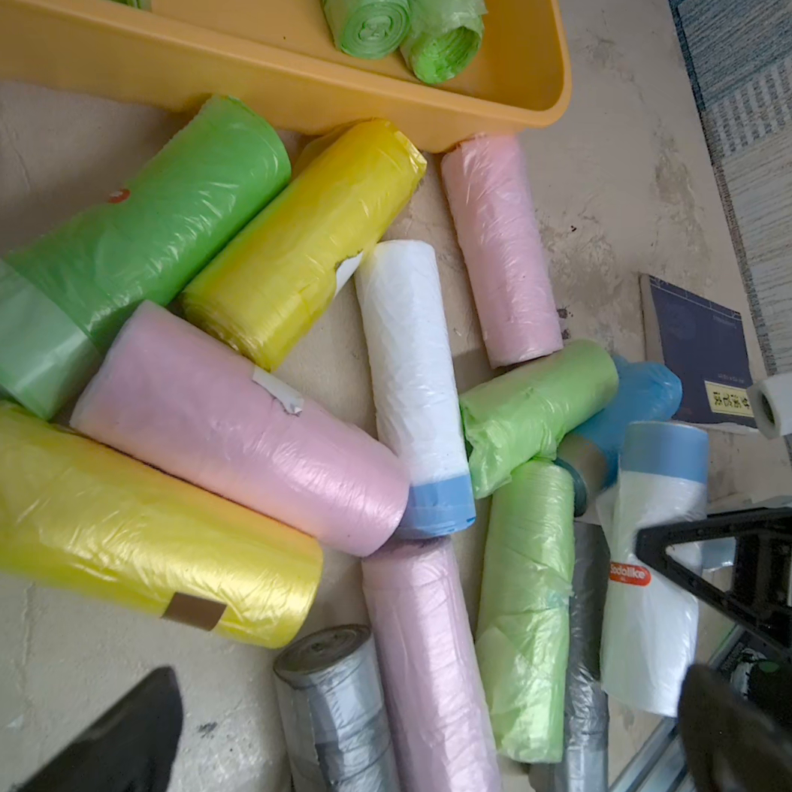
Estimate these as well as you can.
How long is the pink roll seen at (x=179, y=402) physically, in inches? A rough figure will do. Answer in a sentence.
Tip to tip, the pink roll seen at (x=179, y=402) measures about 5 inches.
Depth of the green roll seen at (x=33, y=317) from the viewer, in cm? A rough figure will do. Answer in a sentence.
The camera is separated from the green roll seen at (x=33, y=317) by 17 centimeters.
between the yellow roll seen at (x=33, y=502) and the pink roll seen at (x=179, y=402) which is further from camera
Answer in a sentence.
Comparing the pink roll seen at (x=179, y=402) and the yellow roll seen at (x=33, y=502), the more distant object is the pink roll.
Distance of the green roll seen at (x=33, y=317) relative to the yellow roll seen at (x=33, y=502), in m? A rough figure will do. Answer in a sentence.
Measured point to point, the yellow roll seen at (x=33, y=502) and the green roll seen at (x=33, y=317) are 0.06 meters apart.
